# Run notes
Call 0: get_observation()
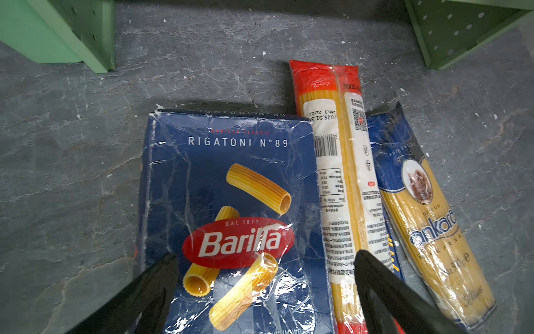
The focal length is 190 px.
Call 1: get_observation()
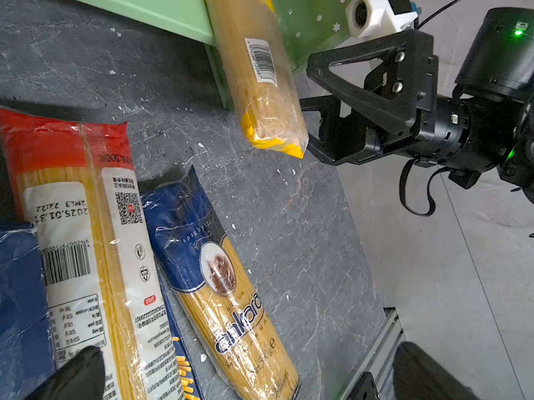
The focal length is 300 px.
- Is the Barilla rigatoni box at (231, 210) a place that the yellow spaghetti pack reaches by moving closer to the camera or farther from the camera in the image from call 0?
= closer
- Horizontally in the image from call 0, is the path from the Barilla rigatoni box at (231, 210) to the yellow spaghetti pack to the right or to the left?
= right
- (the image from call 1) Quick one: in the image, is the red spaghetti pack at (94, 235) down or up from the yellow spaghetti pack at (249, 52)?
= down
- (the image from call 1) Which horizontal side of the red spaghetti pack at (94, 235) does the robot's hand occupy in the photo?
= right
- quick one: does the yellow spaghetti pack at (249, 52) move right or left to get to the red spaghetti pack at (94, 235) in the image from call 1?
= left
